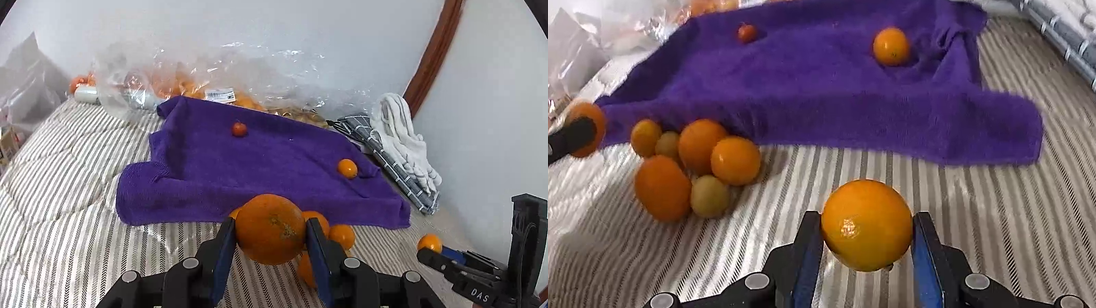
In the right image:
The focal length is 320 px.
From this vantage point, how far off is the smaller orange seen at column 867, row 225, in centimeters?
10.0cm
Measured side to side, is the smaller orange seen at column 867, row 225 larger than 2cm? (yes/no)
yes
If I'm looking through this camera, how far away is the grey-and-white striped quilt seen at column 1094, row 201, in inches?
6.1in
